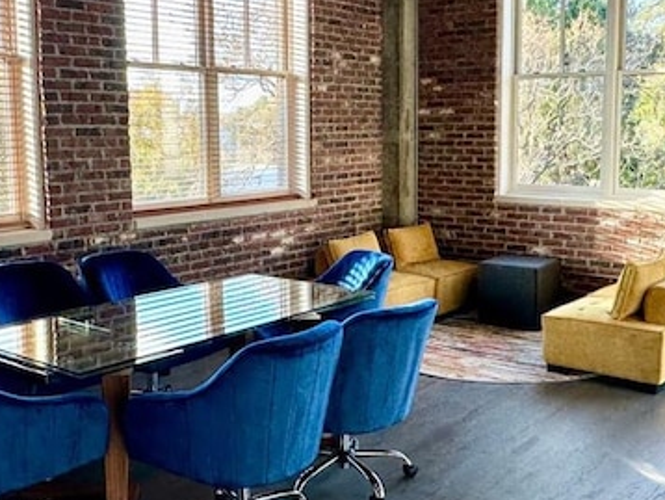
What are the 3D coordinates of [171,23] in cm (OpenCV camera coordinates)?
(-105, -148, 537)

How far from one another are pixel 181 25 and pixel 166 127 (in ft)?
2.26

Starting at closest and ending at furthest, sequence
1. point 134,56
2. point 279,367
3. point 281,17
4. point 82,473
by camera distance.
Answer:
point 279,367 → point 82,473 → point 134,56 → point 281,17

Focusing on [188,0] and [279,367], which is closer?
[279,367]

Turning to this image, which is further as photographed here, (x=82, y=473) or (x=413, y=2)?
(x=413, y=2)

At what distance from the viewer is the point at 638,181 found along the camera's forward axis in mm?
6298

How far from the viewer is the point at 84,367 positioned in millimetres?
2906

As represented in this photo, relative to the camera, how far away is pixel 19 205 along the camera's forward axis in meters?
4.69

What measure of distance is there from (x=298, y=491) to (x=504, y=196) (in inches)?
164

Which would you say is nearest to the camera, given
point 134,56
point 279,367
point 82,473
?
point 279,367

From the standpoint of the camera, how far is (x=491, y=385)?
4929mm

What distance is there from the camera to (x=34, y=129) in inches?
182

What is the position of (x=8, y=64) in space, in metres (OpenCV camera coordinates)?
(-1.77, -1.02, 4.53)

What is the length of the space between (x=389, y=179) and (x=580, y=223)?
1709 millimetres

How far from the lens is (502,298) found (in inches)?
248

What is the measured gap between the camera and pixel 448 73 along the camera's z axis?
7.05m

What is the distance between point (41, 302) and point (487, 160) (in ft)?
13.2

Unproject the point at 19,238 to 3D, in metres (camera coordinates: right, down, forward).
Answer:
(-1.71, -0.06, 4.58)

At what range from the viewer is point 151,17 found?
5.24 metres

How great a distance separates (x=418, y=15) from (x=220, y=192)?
259cm

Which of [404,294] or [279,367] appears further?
[404,294]

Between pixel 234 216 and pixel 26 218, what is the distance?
1.55 metres

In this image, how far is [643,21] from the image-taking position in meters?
6.13
